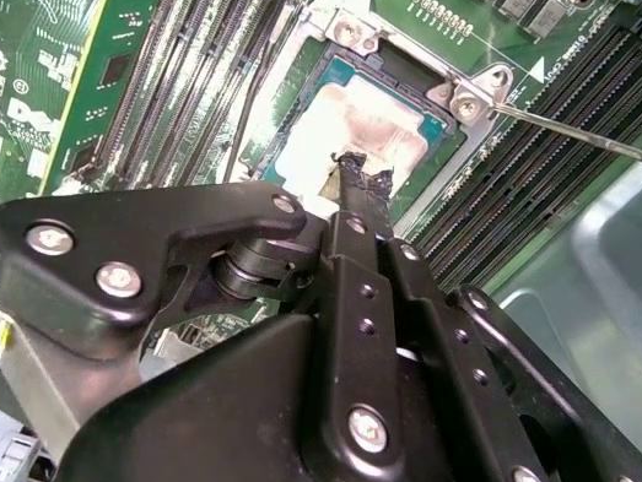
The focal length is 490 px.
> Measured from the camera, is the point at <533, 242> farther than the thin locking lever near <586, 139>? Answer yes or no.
Yes
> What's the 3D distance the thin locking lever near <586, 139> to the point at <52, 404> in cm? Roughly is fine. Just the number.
13
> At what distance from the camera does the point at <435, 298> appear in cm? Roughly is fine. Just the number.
11
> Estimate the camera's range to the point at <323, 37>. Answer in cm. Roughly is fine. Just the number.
15
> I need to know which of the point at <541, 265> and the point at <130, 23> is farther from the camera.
point at <541, 265>
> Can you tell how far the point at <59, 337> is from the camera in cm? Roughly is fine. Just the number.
7
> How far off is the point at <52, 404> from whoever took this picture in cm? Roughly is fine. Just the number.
6
